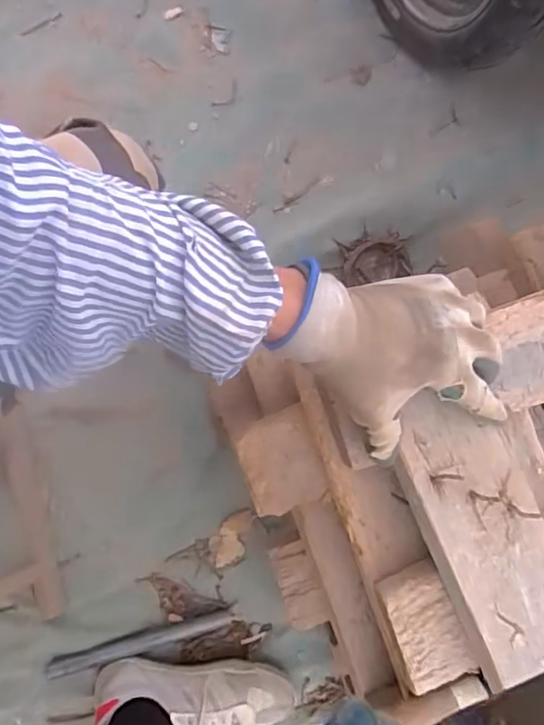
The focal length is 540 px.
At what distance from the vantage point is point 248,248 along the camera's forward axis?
32.5 cm

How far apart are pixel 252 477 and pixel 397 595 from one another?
15.3 centimetres

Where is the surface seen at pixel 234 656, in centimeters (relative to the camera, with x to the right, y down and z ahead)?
(-5.7, 40.4, 82.7)

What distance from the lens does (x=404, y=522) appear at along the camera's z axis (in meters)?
0.506

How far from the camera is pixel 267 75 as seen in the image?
2.696 feet

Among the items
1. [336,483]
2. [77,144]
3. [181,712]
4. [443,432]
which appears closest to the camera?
[77,144]

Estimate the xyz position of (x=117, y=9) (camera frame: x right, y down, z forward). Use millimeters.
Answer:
(-262, -598, 817)

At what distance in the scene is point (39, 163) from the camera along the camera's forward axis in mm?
268

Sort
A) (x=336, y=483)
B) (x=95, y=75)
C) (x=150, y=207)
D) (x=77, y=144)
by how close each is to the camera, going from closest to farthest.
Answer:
(x=150, y=207) < (x=77, y=144) < (x=336, y=483) < (x=95, y=75)

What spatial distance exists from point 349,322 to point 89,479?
568 mm

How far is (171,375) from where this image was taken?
789mm

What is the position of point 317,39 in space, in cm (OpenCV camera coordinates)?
(7.8, -54.8, 84.5)

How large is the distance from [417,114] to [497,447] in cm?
66.2

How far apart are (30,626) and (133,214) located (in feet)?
2.206

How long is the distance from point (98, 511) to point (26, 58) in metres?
0.719

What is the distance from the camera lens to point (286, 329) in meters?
0.349

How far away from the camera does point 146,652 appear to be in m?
0.801

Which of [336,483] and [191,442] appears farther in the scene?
[191,442]

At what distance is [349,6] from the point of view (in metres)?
0.853

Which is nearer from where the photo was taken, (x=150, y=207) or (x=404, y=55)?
(x=150, y=207)

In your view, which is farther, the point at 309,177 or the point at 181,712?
the point at 309,177

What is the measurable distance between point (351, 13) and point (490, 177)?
371 millimetres

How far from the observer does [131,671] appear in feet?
2.510
